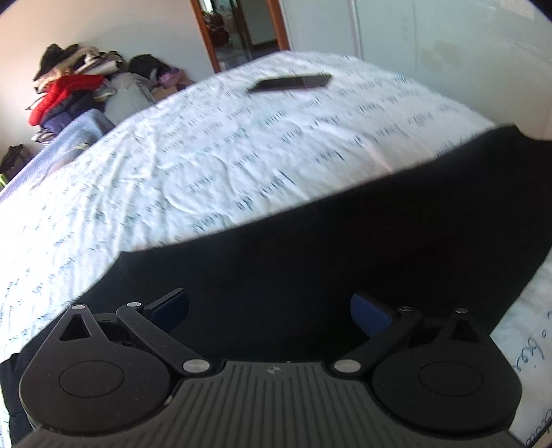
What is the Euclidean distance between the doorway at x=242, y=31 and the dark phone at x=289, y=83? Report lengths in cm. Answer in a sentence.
The distance of the doorway at x=242, y=31 from the dark phone at x=289, y=83 is about 402.7cm.
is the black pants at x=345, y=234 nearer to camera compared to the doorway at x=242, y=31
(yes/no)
Yes.
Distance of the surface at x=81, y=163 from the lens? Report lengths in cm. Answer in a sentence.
The distance from the camera to the surface at x=81, y=163 is 50.0cm.
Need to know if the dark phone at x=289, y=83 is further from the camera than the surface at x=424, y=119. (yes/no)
Yes.
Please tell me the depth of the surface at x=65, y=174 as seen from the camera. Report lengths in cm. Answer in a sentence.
The depth of the surface at x=65, y=174 is 49.5cm.
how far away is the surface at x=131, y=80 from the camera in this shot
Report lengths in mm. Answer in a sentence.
The surface at x=131, y=80 sits 1625mm from the camera.
